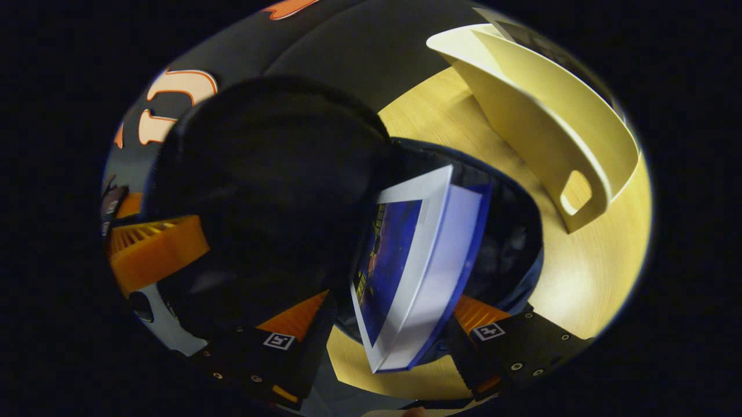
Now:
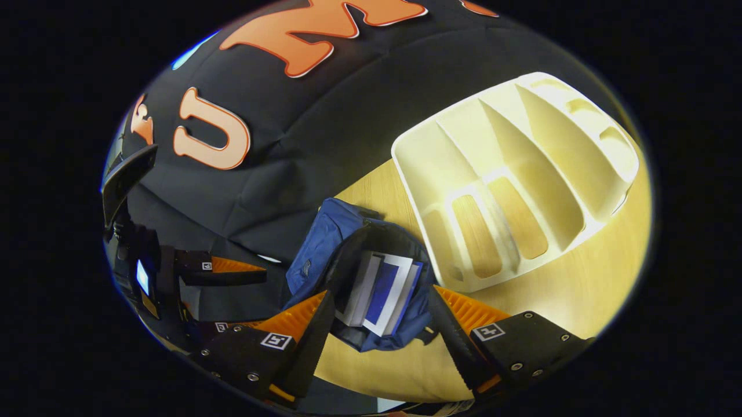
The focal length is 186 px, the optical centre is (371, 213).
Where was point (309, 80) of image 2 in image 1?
[297, 18]
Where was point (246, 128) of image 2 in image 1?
[213, 81]
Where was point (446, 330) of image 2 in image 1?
on the gripper
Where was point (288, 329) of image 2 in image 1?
on the gripper
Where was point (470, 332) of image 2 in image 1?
on the gripper
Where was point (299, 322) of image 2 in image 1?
on the gripper
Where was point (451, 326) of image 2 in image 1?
on the gripper
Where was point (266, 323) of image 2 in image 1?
on the gripper
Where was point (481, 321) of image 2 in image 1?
on the gripper
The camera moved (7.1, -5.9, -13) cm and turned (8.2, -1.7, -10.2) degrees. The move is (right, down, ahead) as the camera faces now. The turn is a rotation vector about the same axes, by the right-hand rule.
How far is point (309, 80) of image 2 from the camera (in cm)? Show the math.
Same point in image 1: (297, 18)
Lens distortion: too large to triangulate
Depth by eye ≈ 26.1 cm
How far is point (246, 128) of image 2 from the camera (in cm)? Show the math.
Same point in image 1: (213, 81)
Lens distortion: too large to triangulate
Depth by eye ≈ 32.9 cm
